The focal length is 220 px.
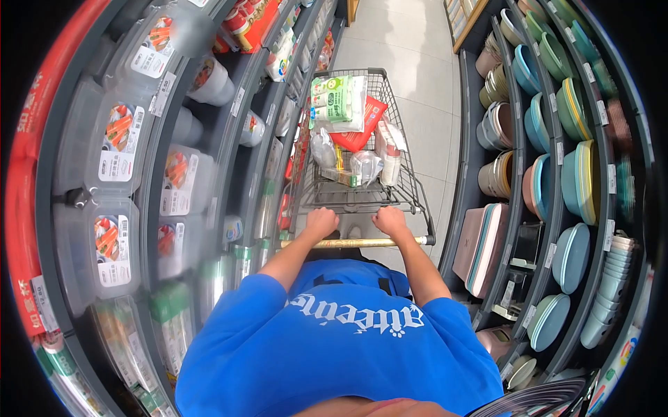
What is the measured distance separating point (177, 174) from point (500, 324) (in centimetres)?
172.0

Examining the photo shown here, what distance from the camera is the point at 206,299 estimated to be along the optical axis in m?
0.640

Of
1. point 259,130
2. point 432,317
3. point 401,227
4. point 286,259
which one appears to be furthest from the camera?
point 259,130

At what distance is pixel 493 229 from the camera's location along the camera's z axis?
3.256 feet

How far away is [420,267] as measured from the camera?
47.5cm

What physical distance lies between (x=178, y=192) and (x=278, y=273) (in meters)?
0.329

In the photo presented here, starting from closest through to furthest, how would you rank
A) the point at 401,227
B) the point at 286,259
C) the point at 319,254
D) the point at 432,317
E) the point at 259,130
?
1. the point at 432,317
2. the point at 286,259
3. the point at 401,227
4. the point at 259,130
5. the point at 319,254

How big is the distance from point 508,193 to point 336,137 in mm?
1114

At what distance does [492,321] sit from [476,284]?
264 mm

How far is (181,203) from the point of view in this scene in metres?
0.458

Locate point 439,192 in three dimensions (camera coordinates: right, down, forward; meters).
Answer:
(0.868, -0.195, 1.569)

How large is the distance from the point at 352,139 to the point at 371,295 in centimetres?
79.4

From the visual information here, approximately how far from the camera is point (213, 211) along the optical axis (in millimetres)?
621

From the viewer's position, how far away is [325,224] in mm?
664

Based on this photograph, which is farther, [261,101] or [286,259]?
[261,101]

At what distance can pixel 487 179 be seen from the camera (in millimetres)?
1226

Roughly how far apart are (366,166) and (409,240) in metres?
0.500

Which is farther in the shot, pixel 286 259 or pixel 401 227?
pixel 401 227

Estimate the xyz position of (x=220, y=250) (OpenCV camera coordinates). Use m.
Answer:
(-0.405, 0.124, 0.696)

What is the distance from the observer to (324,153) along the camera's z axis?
102.5cm

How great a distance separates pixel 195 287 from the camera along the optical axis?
22.43 inches

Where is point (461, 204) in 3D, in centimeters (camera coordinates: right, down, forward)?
(98.3, -9.3, 141.3)
